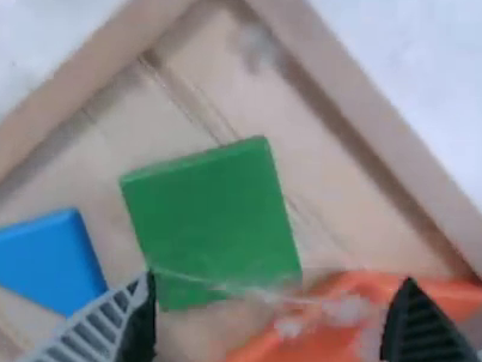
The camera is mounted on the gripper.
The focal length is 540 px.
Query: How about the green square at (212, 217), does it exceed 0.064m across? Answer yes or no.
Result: No.
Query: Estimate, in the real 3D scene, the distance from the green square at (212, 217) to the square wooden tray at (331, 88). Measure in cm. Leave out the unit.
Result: 4.2
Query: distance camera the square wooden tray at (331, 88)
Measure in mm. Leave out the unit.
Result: 127
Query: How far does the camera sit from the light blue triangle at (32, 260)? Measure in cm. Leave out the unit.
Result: 13.7
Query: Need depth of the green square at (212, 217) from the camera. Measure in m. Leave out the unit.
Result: 0.133
